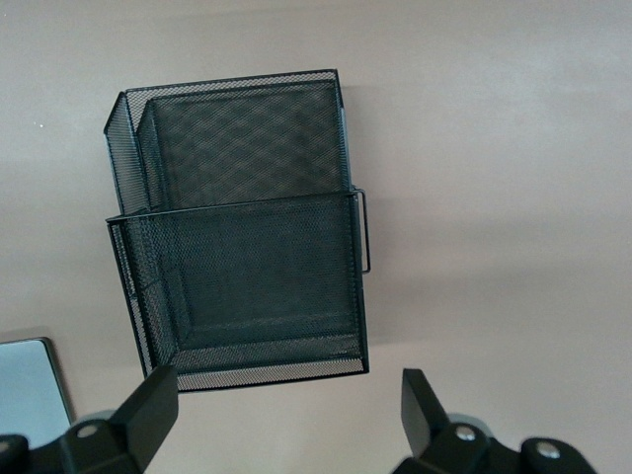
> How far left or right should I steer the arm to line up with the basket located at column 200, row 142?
5.6 inches left
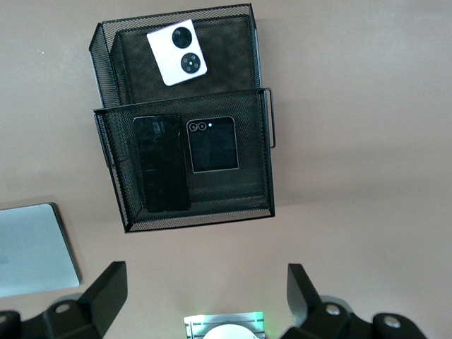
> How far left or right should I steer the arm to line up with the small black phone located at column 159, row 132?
3.6 inches left
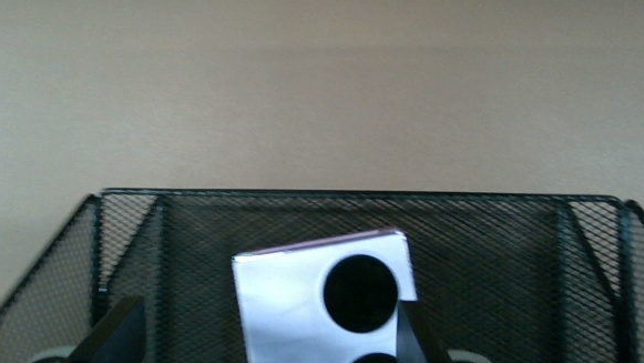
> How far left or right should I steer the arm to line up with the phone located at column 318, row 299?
0.7 inches right
